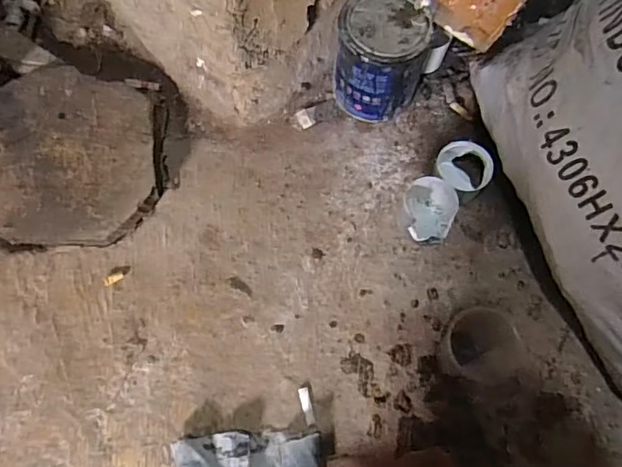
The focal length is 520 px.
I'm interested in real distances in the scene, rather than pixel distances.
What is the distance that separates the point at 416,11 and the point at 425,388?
418 mm

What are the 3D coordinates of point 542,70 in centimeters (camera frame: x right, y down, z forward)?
(21.7, -15.3, 47.6)

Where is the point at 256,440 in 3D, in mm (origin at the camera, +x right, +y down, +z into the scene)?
(-55, 208, 531)

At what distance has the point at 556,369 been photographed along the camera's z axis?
1.882 feet

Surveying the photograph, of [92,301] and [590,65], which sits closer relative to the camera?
[590,65]

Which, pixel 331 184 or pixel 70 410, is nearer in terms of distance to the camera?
pixel 70 410

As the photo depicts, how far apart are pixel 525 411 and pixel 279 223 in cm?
33.9

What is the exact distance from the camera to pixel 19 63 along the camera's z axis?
2.164 feet

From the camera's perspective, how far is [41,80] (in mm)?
642

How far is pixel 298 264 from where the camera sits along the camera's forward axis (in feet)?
1.984

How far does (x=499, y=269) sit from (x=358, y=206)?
0.603 ft

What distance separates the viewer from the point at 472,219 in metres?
0.639

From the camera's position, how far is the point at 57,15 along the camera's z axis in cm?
70.4

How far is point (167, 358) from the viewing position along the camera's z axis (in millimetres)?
558

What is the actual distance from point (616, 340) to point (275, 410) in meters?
0.339

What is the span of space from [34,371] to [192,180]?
0.268m

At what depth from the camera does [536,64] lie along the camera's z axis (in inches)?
19.30

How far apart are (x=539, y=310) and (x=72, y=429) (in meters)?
0.517

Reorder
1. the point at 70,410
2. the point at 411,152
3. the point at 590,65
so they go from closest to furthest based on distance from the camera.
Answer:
1. the point at 590,65
2. the point at 70,410
3. the point at 411,152

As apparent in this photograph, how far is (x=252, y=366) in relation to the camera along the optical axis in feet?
1.841

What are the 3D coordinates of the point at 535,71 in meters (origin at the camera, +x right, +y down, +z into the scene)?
(0.216, -0.156, 0.488)

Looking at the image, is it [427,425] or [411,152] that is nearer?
[427,425]

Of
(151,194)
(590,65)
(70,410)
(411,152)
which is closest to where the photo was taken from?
(590,65)
